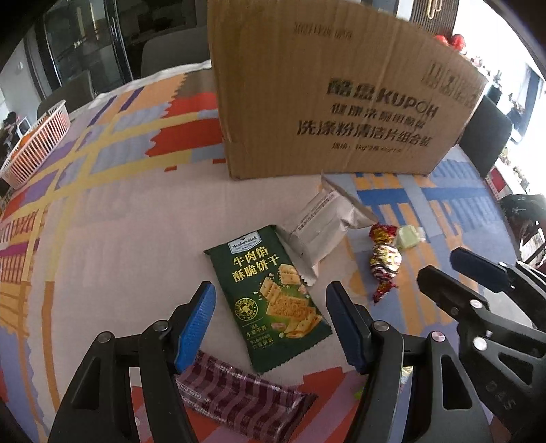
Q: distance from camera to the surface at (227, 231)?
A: That's 15.5 centimeters.
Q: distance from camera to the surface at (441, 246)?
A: That's 15.3 centimeters.
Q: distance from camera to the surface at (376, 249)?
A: That's 13.5 centimeters.
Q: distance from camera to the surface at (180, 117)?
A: That's 23.9 centimeters.
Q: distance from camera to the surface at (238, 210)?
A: That's 16.4 centimeters.
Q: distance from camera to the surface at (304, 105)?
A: That's 11.6 centimeters.
